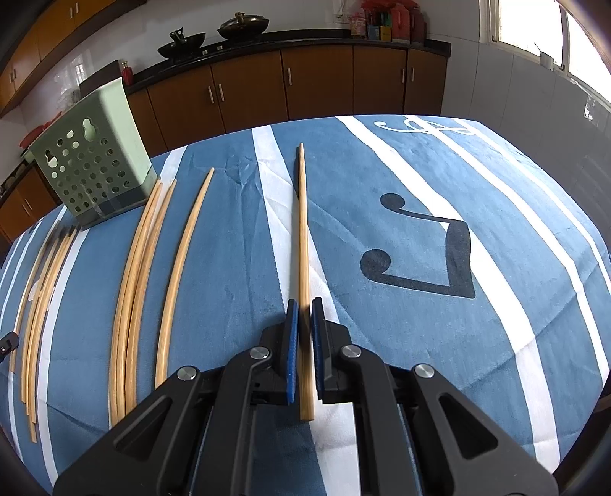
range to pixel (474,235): 159 mm
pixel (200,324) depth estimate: 128 mm
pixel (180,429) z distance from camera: 43 mm
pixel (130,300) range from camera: 136 mm
